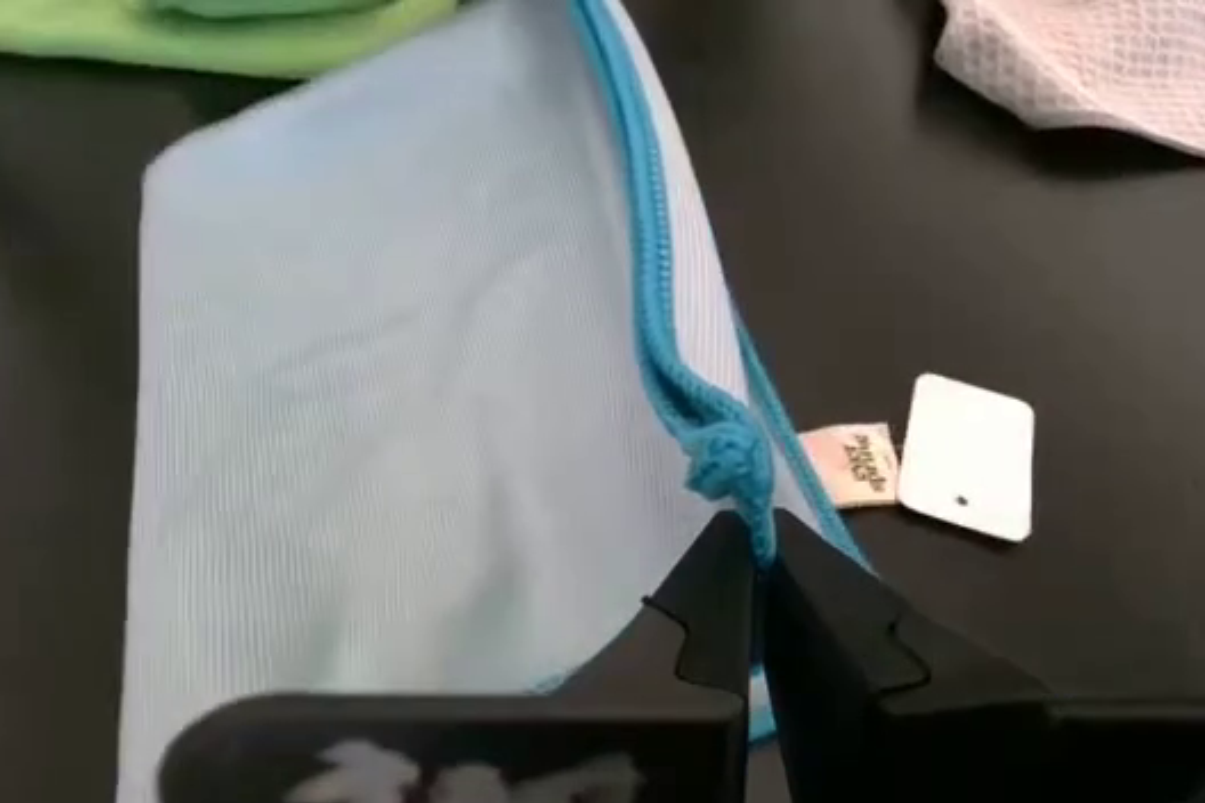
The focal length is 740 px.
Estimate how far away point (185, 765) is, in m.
0.036
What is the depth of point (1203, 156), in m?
0.296
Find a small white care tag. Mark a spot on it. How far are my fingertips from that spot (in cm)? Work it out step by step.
Where the fingertips would meet: at (752, 542), depth ≈ 10.9 cm
Small white care tag: at (973, 425), depth ≈ 21.5 cm
Forward = object depth - fingertip depth = 21.5 - 10.9 = 10.6 cm
Right of the fingertips ≈ 7.5 cm
Down from the fingertips ≈ -1.6 cm
Straight-line distance = sqrt(forward^2 + right^2 + down^2) = sqrt(10.6^2 + 7.5^2 + (-1.6)^2) = 13.1 cm
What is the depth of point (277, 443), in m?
0.181
